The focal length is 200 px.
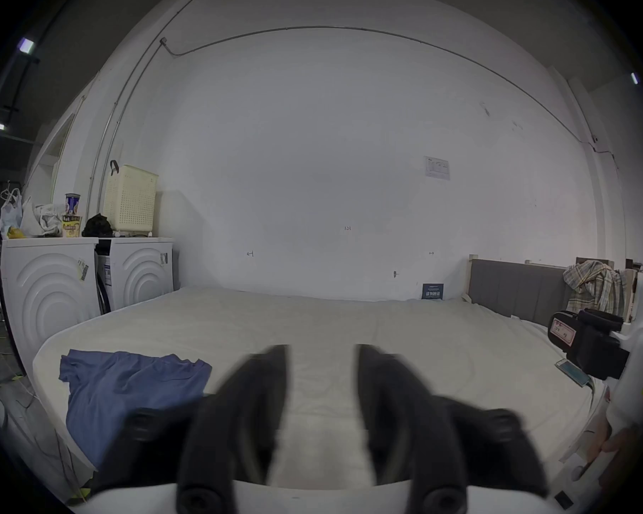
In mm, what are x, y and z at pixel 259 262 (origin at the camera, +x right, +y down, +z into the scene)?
(-412, 34, 1314)

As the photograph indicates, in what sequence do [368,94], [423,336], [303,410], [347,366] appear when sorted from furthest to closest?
[368,94] → [423,336] → [347,366] → [303,410]

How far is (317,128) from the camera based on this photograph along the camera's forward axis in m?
1.26

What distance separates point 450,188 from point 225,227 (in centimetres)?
165.4

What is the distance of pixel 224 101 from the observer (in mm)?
1270

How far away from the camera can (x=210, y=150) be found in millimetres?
1294

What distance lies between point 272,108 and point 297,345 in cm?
160.8

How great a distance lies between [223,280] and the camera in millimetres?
1327

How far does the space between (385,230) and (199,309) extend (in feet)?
3.84

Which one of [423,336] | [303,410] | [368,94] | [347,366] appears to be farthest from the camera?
[368,94]

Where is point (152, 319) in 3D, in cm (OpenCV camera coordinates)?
(-67.5, 24.9, 59.8)

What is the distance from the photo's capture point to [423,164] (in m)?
1.25

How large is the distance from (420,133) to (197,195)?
1759 millimetres

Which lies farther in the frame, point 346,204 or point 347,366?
point 346,204

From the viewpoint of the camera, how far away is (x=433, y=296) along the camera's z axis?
1294 millimetres

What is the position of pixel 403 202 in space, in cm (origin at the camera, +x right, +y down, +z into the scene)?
(55.5, -36.7, 127.4)

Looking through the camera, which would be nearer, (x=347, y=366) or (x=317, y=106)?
(x=347, y=366)

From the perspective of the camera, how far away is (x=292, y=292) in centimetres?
131.5

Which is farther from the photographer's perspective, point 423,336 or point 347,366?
point 423,336

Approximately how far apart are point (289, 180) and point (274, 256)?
51.8 centimetres

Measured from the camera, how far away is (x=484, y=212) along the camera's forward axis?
124.7 cm

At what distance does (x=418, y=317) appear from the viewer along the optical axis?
0.90m

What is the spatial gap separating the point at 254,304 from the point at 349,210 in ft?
2.67
